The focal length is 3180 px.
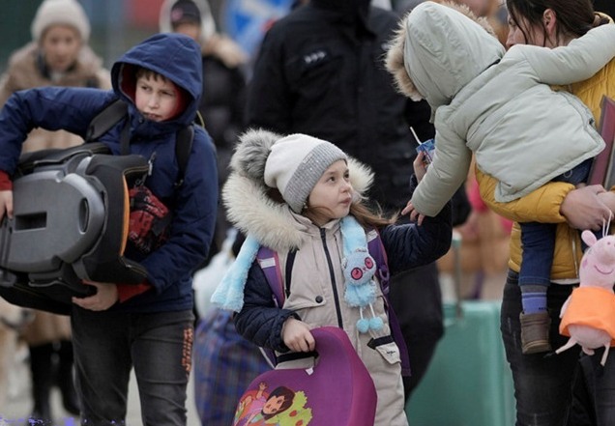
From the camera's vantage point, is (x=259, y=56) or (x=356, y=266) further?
(x=259, y=56)

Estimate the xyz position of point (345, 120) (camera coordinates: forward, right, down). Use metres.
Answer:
(13.58, 0.16, -0.40)

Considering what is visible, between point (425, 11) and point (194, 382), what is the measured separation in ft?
15.5

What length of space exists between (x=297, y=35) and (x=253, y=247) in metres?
3.42

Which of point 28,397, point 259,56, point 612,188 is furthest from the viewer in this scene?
point 28,397

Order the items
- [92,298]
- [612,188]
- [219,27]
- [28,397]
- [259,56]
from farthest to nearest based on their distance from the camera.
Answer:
1. [219,27]
2. [28,397]
3. [259,56]
4. [92,298]
5. [612,188]

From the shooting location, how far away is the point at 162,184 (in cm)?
1191

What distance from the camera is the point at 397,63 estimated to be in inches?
406

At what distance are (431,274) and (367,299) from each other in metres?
3.44

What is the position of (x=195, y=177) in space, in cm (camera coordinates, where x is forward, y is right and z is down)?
(1197, -42, -13)

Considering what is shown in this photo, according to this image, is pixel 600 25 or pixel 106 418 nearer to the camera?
pixel 600 25

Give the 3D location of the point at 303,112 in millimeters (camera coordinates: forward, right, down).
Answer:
(13767, -19, -436)

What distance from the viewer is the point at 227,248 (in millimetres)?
15721

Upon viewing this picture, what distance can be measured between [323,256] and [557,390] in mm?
900

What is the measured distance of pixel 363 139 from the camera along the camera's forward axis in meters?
13.5

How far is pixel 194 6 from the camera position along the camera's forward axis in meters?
20.2

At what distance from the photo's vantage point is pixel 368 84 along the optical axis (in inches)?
535

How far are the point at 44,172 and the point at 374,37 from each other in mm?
2379

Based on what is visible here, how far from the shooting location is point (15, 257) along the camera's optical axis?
11.8 metres

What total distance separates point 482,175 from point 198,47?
2.65 meters

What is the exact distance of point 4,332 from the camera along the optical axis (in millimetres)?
17032

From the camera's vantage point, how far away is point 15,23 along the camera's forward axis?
131 ft

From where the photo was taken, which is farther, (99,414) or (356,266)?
(99,414)
